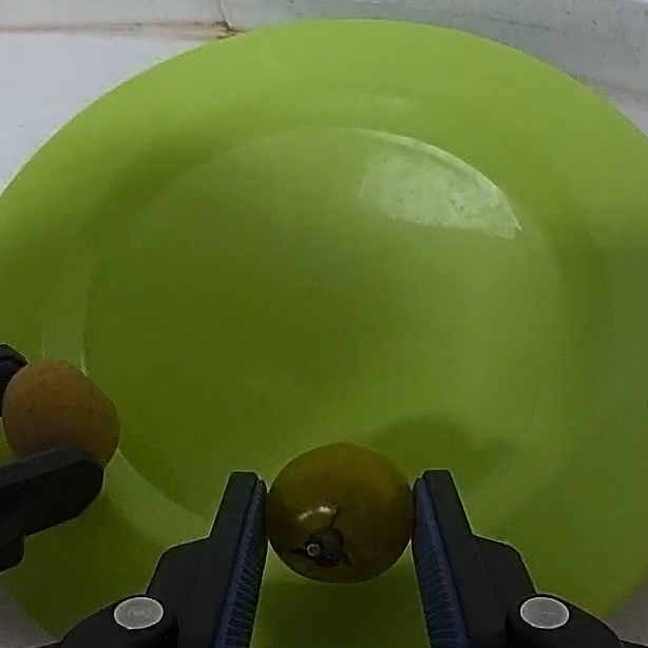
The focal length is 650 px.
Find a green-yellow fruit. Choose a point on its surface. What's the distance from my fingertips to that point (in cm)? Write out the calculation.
Where the fingertips would meet: pixel (343, 494), depth ≈ 12.9 cm
Green-yellow fruit: pixel (339, 512), depth ≈ 11.1 cm
Ahead = object depth - fingertip depth = 11.1 - 12.9 = -1.8 cm
Right of the fingertips ≈ -0.1 cm
Down from the fingertips ≈ -0.2 cm
Distance = sqrt(ahead^2 + right^2 + down^2) = sqrt((-1.8)^2 + (-0.1)^2 + (-0.2)^2) = 1.8 cm
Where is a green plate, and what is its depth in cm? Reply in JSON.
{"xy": [540, 180], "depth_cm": 18.4}
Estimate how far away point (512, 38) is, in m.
0.217
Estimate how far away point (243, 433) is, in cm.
15.9
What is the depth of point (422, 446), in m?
0.152
